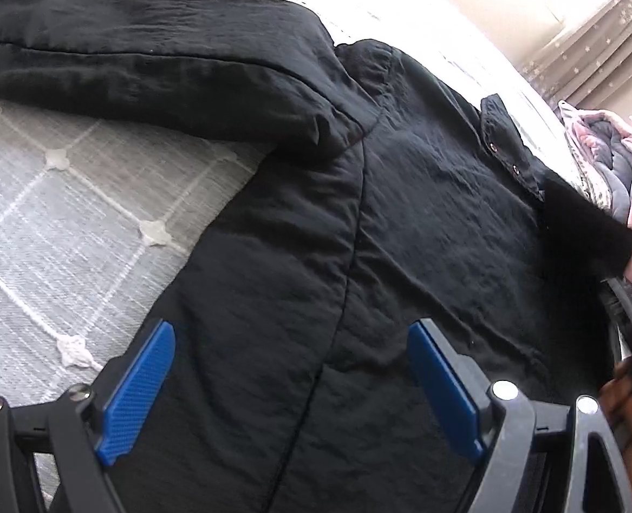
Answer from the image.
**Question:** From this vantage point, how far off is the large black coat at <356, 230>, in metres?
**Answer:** 0.191

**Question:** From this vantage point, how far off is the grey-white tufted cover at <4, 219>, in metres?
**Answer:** 0.115

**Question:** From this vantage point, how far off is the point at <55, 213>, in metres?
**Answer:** 0.133

